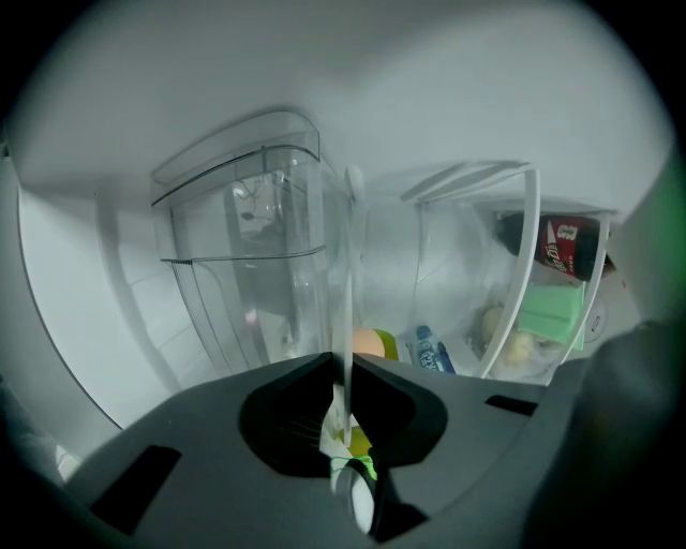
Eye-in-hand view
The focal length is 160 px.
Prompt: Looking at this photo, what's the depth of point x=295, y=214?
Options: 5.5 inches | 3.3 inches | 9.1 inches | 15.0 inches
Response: 3.3 inches

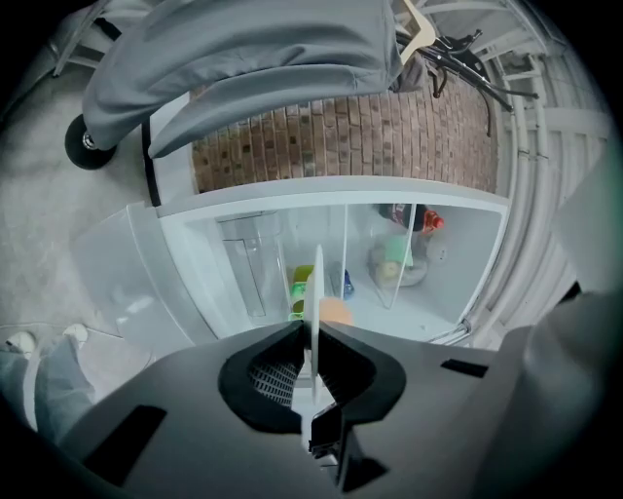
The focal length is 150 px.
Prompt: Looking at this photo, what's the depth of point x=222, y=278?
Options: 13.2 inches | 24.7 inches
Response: 13.2 inches

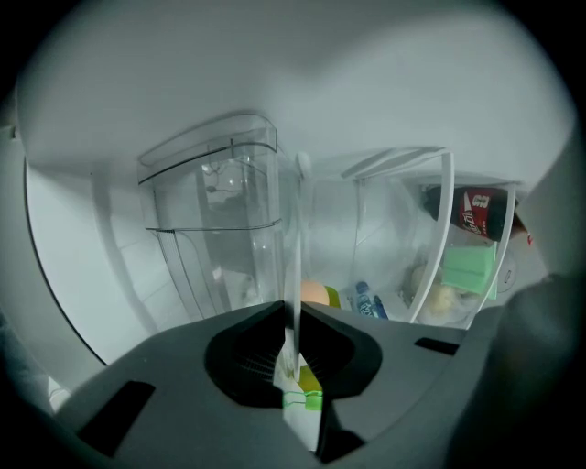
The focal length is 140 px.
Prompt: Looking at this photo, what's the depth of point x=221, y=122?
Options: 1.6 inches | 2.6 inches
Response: 2.6 inches

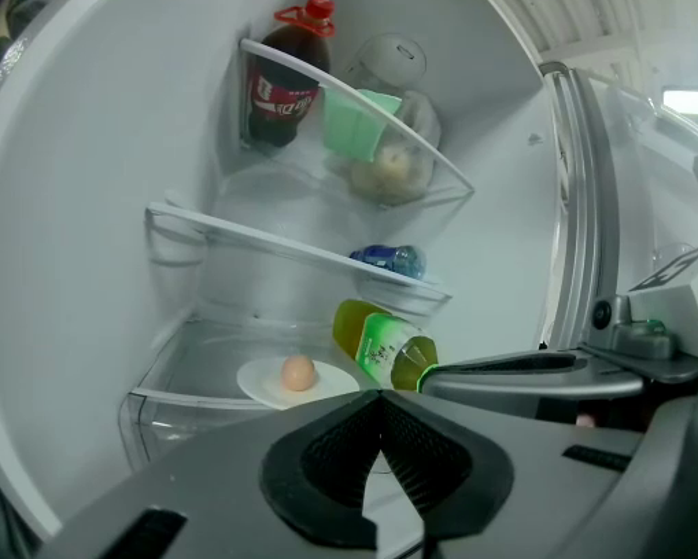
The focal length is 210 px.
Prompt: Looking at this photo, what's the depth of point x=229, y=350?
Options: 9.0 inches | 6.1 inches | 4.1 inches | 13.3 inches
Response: 13.3 inches

